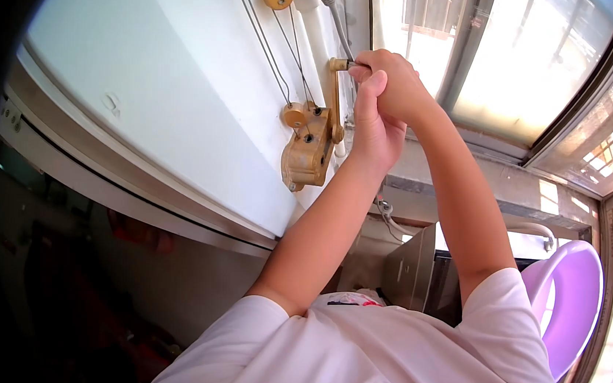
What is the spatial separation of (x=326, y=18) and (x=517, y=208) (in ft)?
2.369

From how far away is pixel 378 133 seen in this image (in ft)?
0.757

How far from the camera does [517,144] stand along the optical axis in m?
0.408

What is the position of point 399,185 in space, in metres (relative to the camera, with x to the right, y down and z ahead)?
(0.253, -0.017, 0.581)

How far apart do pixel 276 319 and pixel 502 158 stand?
0.697 m

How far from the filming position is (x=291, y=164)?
0.922ft

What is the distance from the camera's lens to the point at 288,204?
0.970 feet

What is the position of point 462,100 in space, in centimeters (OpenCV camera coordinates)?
(38.5, -23.3, 43.6)

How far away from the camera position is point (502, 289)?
15.5 cm

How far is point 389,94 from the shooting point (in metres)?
0.206

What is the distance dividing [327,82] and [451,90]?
0.308 m

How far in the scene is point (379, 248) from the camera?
4.283 feet

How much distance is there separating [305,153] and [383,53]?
0.151 metres

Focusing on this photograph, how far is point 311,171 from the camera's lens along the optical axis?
0.919 feet

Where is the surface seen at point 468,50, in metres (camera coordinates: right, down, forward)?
(0.291, -0.268, 0.278)

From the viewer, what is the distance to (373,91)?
0.206 metres
